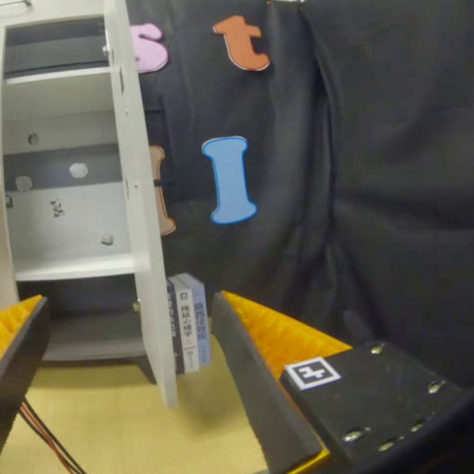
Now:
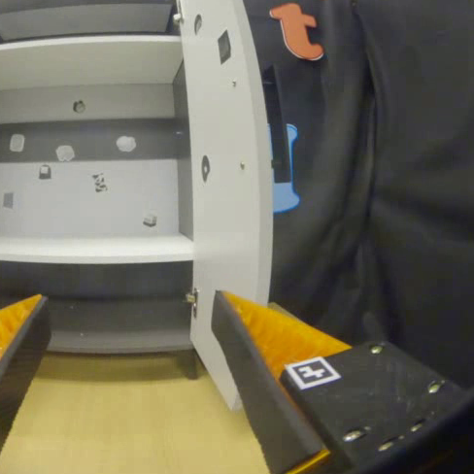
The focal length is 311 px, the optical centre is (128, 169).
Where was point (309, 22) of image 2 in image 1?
[253, 33]
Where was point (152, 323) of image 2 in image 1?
[110, 333]
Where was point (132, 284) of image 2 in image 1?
[99, 299]
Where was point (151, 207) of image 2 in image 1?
[107, 227]
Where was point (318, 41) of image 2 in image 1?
[263, 50]
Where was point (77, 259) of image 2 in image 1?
[30, 276]
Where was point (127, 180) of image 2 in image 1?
[83, 203]
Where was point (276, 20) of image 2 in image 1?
[220, 35]
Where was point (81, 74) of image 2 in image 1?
[30, 108]
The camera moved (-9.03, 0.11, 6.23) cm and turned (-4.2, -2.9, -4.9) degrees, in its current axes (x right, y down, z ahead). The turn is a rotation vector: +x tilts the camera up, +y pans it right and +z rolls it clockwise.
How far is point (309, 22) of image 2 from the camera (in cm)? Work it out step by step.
In image 1: (253, 33)
Lens distortion: too large to triangulate
Depth by eye ≈ 91.5 cm
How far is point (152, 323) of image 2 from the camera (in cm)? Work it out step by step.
In image 1: (110, 333)
Lens distortion: too large to triangulate
Depth by eye ≈ 66.7 cm
